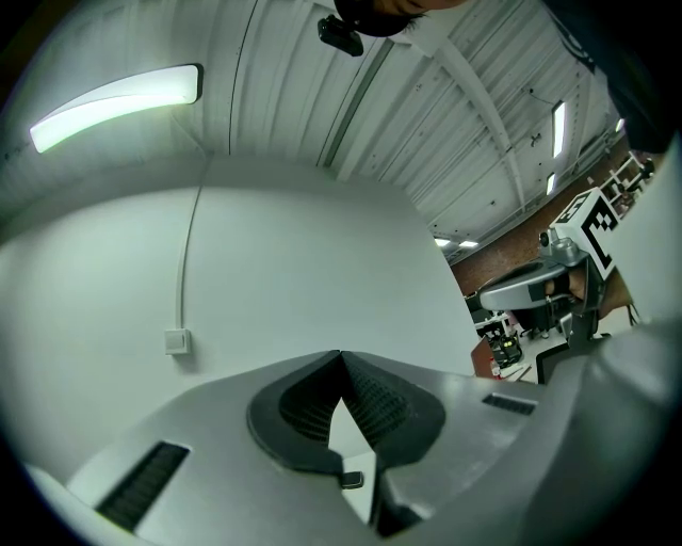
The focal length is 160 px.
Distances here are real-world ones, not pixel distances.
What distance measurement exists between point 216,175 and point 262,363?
113.5cm

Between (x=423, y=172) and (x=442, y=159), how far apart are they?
0.296 m

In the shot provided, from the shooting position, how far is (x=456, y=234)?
3.784 meters

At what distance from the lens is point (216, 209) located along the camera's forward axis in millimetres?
710

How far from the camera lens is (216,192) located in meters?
0.749

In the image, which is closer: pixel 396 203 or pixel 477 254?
pixel 396 203

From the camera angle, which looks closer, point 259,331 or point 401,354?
point 259,331

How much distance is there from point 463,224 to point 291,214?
4130mm

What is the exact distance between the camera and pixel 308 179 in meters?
1.138

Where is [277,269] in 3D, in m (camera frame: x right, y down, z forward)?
(-0.304, -0.015, 0.728)

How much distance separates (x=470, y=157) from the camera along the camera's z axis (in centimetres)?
153.2

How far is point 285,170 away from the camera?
108.0 cm

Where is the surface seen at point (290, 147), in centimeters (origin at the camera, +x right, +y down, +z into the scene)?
(-41.6, -100.5, 107.5)

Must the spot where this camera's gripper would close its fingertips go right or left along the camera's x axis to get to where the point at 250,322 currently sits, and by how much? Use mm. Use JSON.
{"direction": "left", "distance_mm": 372}

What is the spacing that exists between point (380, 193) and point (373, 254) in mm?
867

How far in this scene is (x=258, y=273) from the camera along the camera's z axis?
2.230 ft

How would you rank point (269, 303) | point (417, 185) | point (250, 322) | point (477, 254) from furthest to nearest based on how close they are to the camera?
point (477, 254)
point (417, 185)
point (269, 303)
point (250, 322)

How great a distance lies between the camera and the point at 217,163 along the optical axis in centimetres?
83.8

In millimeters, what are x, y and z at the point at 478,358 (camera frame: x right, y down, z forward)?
(1241, 786, 1095)

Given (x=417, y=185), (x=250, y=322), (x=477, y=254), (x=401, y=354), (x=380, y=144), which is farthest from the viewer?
(x=477, y=254)

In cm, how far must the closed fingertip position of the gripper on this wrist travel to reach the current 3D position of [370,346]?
73.1

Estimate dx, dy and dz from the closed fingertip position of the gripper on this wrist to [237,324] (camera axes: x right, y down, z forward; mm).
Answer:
(-419, 152, 441)

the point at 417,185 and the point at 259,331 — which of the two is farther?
the point at 417,185

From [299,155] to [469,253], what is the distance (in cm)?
674.6

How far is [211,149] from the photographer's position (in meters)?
0.826

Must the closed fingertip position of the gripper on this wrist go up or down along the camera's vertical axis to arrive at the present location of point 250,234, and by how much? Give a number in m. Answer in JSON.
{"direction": "up", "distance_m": 0.248}

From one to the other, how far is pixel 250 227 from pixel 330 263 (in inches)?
18.46
